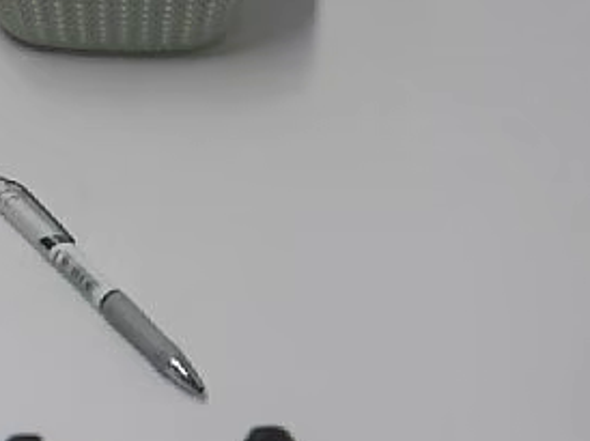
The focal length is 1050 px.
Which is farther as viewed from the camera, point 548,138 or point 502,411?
point 548,138

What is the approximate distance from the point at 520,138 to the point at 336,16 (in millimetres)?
112

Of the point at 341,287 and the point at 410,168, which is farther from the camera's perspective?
the point at 410,168

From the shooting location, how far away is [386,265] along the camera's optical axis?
441 millimetres

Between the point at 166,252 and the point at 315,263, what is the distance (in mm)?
61

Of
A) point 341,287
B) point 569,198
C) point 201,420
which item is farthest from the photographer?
point 569,198

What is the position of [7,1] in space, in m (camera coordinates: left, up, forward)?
(0.130, 0.100, 0.476)

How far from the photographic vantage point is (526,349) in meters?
0.423

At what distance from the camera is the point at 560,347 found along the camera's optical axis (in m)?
0.426

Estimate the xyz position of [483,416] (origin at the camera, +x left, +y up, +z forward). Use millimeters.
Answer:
(-69, -73, 400)

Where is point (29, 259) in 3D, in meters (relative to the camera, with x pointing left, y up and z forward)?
(0.107, -0.015, 0.419)

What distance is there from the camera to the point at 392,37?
53.7 cm

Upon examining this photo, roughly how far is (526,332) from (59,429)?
0.186m

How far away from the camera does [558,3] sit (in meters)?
0.568

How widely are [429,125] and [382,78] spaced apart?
1.41 inches

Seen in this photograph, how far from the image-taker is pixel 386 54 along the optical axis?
52.8 centimetres

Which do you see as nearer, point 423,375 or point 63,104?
point 423,375

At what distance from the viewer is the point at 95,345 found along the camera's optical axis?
396 millimetres

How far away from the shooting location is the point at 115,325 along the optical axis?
401mm

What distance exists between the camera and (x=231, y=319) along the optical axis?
1.355 ft

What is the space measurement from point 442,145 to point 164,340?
0.559ft

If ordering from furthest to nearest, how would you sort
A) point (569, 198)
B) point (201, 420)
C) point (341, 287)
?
point (569, 198) → point (341, 287) → point (201, 420)

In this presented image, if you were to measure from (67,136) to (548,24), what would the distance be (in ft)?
0.816
